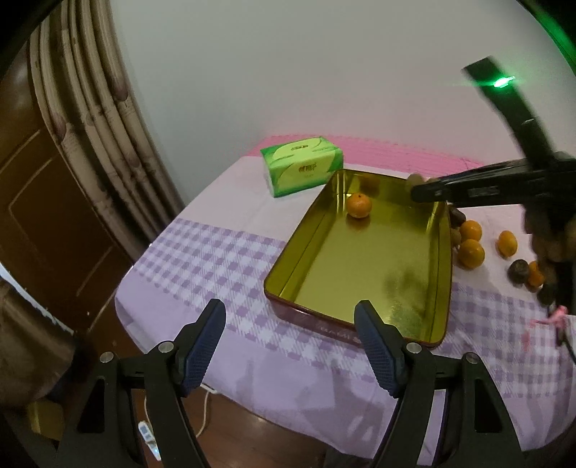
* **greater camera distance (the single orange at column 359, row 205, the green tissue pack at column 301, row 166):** the green tissue pack
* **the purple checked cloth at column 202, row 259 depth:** 12.1 inches
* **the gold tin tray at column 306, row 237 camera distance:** 11.0 inches
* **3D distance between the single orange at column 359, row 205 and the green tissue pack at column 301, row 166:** 4.8 inches
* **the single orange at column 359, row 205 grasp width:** 1.5 inches
